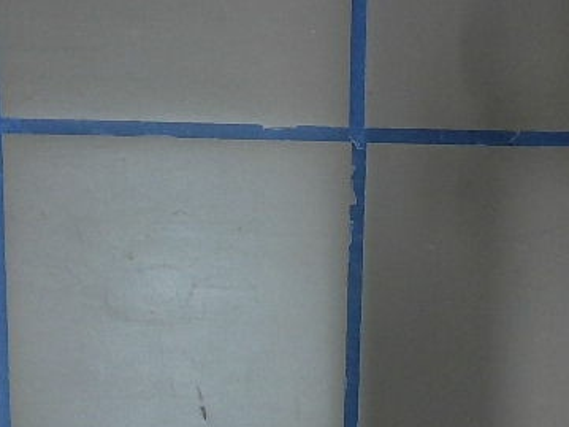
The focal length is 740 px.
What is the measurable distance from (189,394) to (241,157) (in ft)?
0.555

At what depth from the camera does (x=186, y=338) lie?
1.688ft

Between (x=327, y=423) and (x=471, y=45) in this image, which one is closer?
(x=471, y=45)

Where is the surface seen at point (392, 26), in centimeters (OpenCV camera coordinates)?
(6.9, -12.0, 47.3)

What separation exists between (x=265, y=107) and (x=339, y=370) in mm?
187

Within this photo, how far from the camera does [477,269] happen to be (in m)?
0.495

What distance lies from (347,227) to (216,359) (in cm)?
12.9

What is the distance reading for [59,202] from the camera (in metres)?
0.505

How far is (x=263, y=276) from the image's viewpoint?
504mm

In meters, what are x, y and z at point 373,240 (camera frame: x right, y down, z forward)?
(0.060, 0.018, 0.496)

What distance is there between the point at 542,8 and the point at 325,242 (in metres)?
0.206

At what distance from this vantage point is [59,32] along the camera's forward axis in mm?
487

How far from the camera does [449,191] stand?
0.488 m

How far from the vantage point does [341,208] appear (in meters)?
0.494

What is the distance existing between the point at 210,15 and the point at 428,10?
0.458ft

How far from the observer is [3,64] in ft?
1.615

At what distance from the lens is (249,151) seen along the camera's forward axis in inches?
19.35

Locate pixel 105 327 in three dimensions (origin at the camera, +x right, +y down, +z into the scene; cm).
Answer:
(-12.2, 7.8, 51.6)

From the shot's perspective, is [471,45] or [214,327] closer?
[471,45]

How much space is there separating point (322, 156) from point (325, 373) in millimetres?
151
